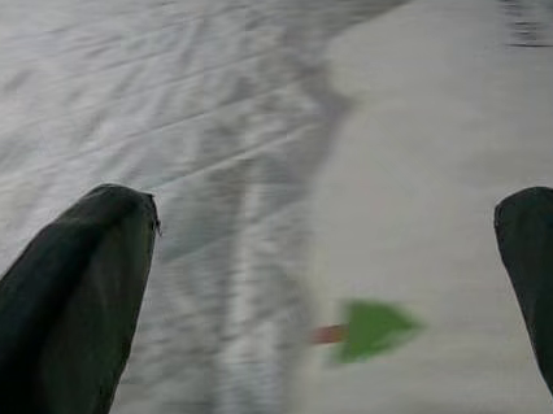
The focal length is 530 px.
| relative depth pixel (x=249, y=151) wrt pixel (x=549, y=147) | 303 millimetres |
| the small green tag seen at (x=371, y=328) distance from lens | 274 millimetres |
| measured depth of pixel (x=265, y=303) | 443 millimetres |
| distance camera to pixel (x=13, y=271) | 69 millimetres |
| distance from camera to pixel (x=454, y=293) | 264 millimetres |
